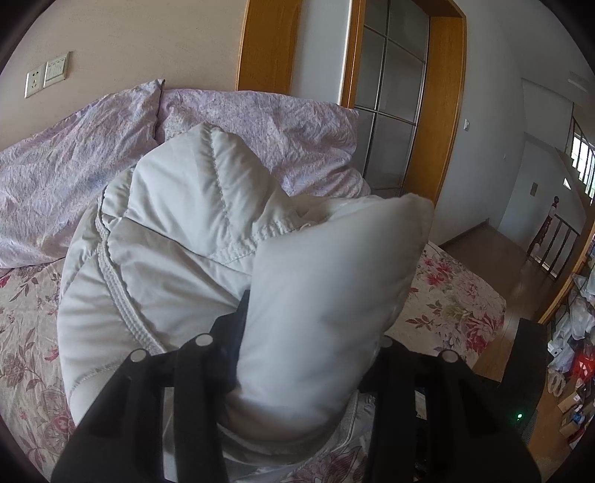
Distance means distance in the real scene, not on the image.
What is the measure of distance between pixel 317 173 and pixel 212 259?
0.470 meters

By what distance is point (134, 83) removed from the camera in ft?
1.183

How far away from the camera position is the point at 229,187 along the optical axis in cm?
12.1

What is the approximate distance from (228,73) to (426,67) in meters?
1.487

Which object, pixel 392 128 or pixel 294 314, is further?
pixel 392 128

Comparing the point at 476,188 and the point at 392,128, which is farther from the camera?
the point at 476,188

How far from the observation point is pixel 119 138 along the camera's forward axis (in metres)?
0.330

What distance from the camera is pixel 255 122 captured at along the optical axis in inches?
18.34

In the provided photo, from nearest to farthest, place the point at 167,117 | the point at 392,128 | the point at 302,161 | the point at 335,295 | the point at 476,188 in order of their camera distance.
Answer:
the point at 335,295 → the point at 167,117 → the point at 302,161 → the point at 392,128 → the point at 476,188

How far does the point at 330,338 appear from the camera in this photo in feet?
0.208

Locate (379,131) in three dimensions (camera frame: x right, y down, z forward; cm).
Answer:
(51.1, -68.0, 122.3)

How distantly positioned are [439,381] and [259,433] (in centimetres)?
6.4

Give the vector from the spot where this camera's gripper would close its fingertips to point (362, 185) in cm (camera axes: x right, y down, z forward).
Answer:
(19.5, -19.9, 51.1)

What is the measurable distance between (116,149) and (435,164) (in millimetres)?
1686

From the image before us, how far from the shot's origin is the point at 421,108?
125.3cm

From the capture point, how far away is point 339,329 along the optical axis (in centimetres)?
6.4

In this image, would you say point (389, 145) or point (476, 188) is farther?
point (476, 188)

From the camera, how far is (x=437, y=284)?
1.289 ft

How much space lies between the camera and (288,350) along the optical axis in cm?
6.4

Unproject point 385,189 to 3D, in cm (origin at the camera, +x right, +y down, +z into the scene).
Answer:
(63.6, -37.7, 152.5)

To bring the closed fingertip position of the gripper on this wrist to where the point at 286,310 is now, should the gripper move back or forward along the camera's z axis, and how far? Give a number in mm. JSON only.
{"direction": "back", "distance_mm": 62}

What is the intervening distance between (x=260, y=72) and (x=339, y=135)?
0.299 m

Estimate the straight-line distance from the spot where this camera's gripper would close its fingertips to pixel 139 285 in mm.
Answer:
116

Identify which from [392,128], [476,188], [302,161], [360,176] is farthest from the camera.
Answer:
[476,188]

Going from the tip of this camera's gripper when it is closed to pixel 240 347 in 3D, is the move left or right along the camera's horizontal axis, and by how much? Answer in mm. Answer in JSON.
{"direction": "left", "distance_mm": 21}

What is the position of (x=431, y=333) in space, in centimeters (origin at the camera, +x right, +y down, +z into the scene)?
(21.0, 14.3, 28.7)

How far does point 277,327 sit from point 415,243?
5.6 cm
